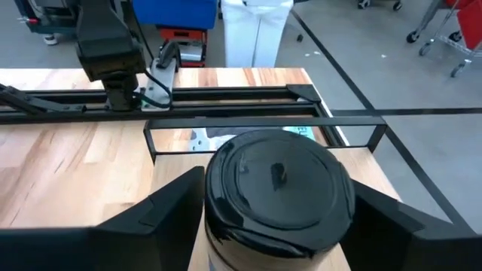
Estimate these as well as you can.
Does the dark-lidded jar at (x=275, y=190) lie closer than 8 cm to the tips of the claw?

Yes

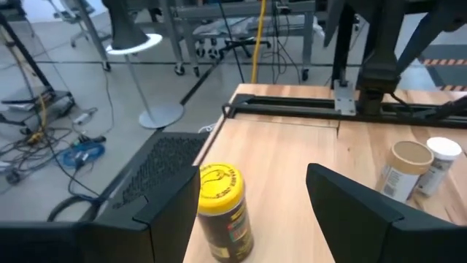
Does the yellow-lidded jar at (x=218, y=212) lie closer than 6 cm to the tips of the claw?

No

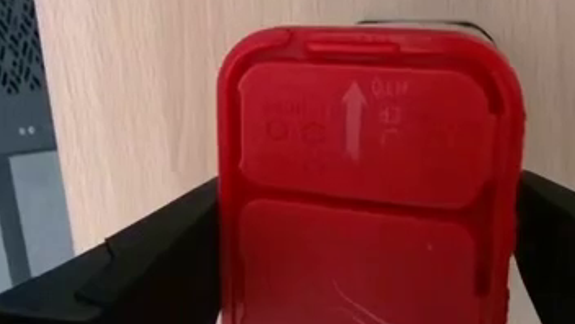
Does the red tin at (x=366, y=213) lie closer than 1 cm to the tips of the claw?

No

